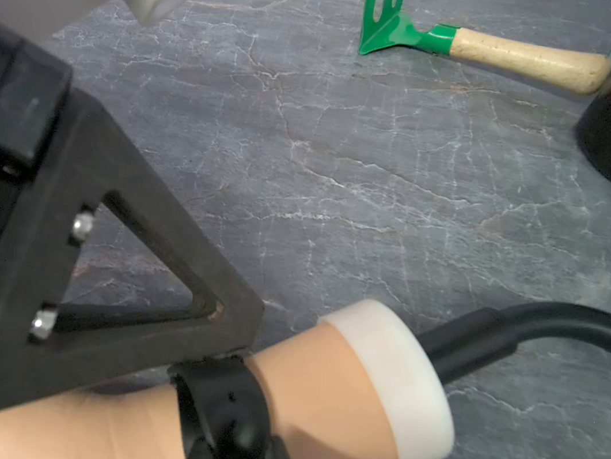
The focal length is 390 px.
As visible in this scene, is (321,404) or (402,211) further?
(402,211)

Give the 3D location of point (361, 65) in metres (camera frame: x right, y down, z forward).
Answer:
(0.036, -0.109, 0.296)

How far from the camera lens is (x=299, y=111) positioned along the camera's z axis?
0.26 metres

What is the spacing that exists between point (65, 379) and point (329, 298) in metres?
0.12

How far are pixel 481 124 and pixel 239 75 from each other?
6.22 inches

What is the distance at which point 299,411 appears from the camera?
10.2 cm

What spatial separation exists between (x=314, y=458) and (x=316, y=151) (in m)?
0.17

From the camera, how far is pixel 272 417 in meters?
0.10

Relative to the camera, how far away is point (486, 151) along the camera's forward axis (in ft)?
0.83

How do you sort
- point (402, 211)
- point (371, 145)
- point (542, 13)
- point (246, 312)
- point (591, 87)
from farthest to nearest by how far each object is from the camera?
point (542, 13) → point (591, 87) → point (371, 145) → point (402, 211) → point (246, 312)

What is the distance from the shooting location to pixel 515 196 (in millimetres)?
234

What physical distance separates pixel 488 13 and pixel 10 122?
38.9 centimetres

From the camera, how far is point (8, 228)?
60 millimetres

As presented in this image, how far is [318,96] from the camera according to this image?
26.9 cm

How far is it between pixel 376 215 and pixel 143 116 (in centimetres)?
15.3

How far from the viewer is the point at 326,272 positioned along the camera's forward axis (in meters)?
0.19

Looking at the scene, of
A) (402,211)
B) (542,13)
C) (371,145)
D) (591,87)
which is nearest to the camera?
(402,211)

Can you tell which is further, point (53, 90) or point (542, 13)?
point (542, 13)

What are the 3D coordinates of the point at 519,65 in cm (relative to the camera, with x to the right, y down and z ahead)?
(13.3, -9.8, 28.7)

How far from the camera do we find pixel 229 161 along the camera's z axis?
0.22m

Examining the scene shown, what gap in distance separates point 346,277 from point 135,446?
0.393 ft

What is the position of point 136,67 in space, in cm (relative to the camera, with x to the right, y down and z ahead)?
(-12.3, -11.0, 26.6)

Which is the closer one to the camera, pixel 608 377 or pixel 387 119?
pixel 608 377
